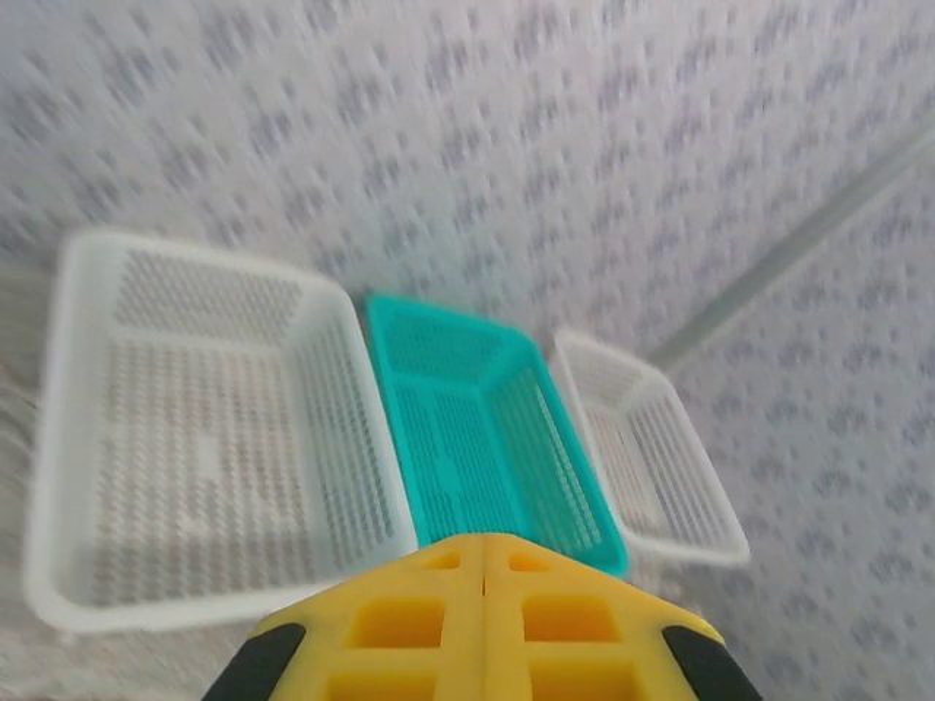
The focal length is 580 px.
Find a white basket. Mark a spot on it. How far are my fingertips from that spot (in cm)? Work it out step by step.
Where the fingertips would meet: at (482, 567), depth ~ 9.3 cm
White basket: at (219, 481), depth ~ 52.1 cm
Forward = object depth - fingertip depth = 52.1 - 9.3 = 42.8 cm
Right of the fingertips ~ -23.4 cm
Down from the fingertips ~ 8.4 cm
Straight-line distance = sqrt(forward**2 + right**2 + down**2) = sqrt(42.8**2 + (-23.4)**2 + 8.4**2) = 49.5 cm
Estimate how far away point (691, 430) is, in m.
0.898
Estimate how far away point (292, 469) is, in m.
0.571
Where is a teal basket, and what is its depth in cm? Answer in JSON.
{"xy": [488, 449], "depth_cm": 76.3}
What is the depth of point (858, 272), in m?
0.785
